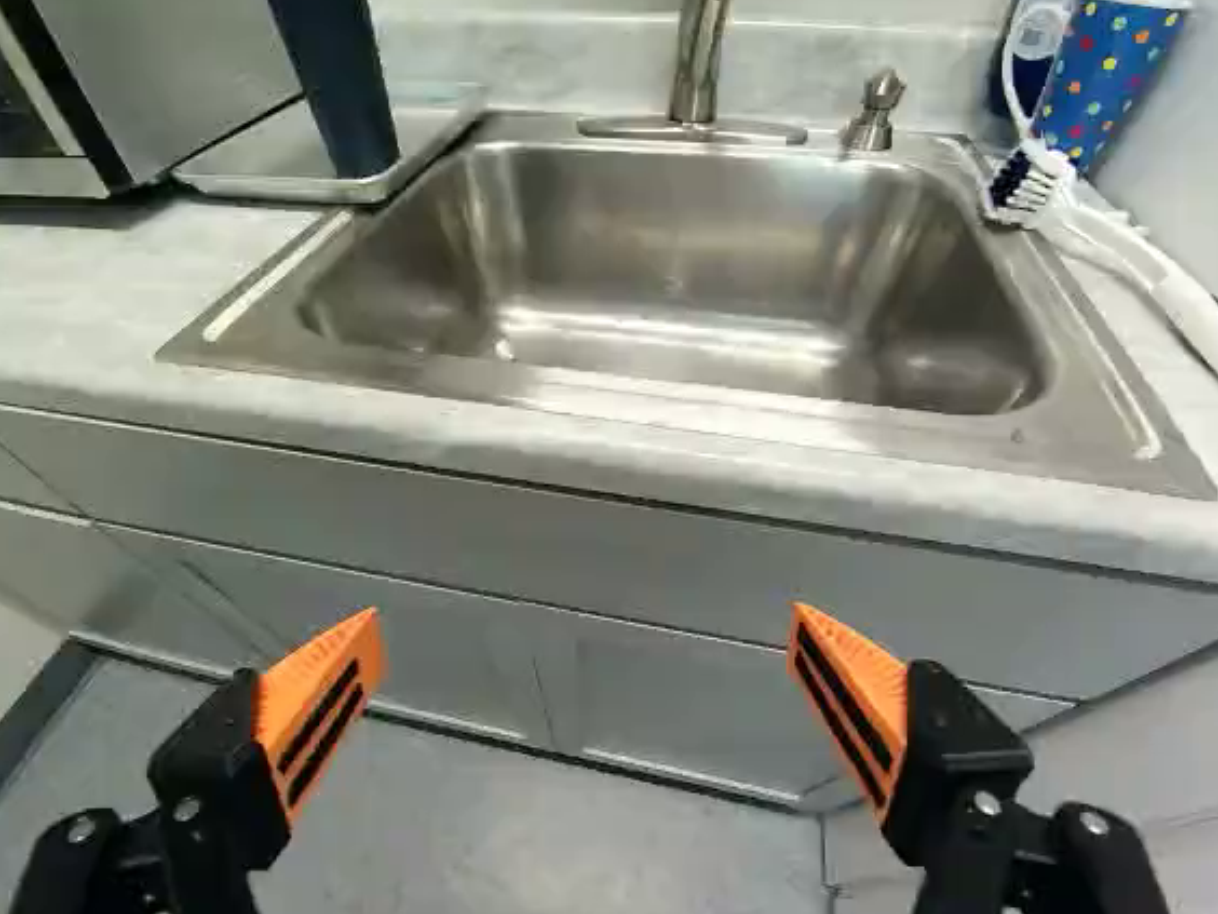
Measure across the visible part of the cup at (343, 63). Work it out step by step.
Actual size: about 7.4 cm
Edges: (298, 75), (378, 55)
Size in pixels = sqrt((378 - 298)^2 + (75 - 55)^2) = 82 px
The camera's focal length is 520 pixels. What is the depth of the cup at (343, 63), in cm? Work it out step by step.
Depth = focal length * actual size / size in pixels = 520 * 7.4 / 82 = 46.9 cm
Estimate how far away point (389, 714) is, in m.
1.020
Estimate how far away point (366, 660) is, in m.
0.170
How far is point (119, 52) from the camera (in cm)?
42.5
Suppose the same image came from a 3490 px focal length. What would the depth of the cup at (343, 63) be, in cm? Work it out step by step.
Depth = focal length * actual size / size in pixels = 3490 * 7.4 / 82 = 315.0 cm
